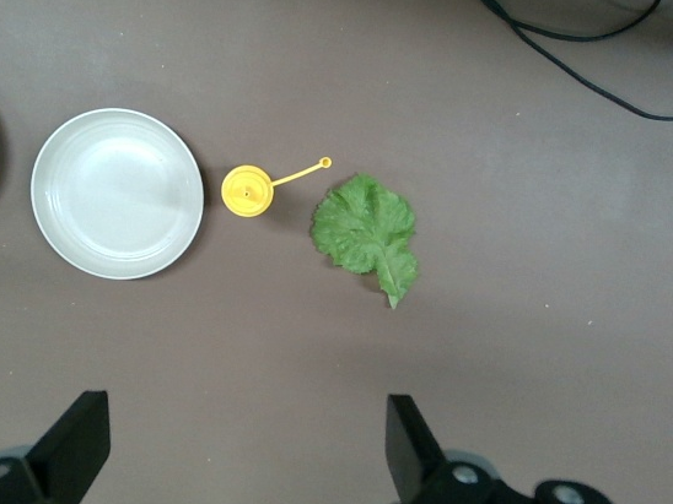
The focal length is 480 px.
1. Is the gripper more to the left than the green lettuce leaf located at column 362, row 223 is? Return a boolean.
True
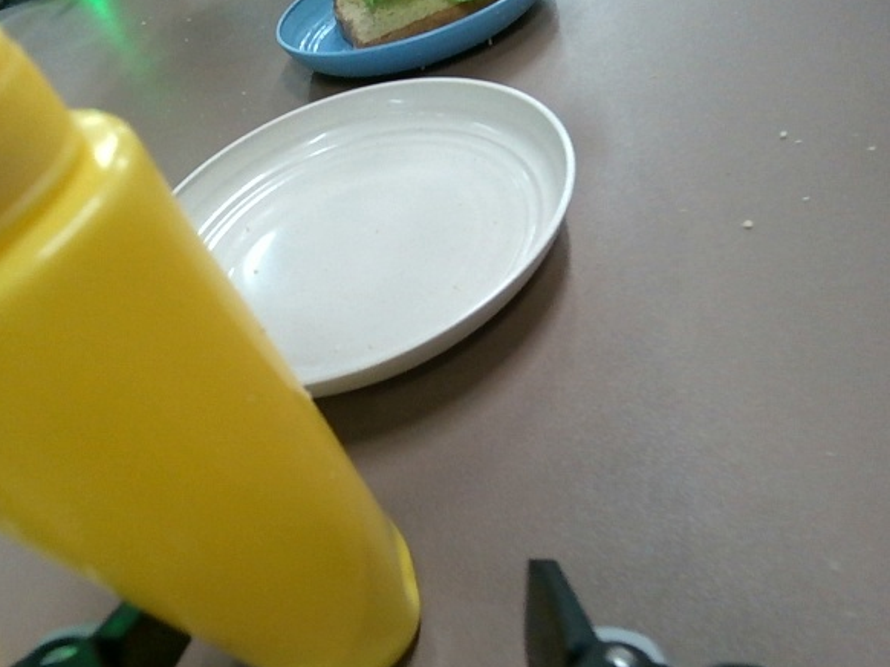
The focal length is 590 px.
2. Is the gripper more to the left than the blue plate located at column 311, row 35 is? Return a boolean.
False
